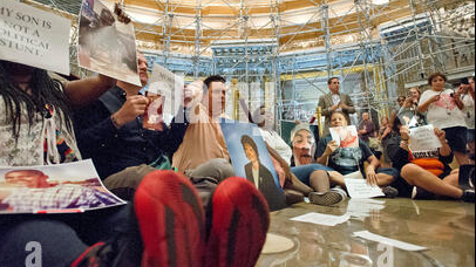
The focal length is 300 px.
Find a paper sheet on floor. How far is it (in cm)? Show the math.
Location: (388, 241)
Endpoints: (353, 233), (427, 248)
Span in the image = sqrt((427 - 353)^2 + (248 - 233)^2) = 76 px
Physical span ≈ 35.5 cm
Distance = focal length * physical span / span in the image = 300 * 35.5 / 76 = 140.1 cm
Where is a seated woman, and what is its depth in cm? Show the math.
Location: (353, 158)
Endpoints: (323, 137), (394, 190)
Span in the image = sqrt((394 - 323)^2 + (190 - 137)^2) = 89 px
Physical span ≈ 90.8 cm
Distance = focal length * physical span / span in the image = 300 * 90.8 / 89 = 306.1 cm
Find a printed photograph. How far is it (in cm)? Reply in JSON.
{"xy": [43, 190], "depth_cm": 91.6}
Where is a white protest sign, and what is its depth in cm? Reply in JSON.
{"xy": [14, 32], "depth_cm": 112.7}
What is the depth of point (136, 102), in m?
1.41
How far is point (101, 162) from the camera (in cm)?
147.1
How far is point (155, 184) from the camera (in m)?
0.73
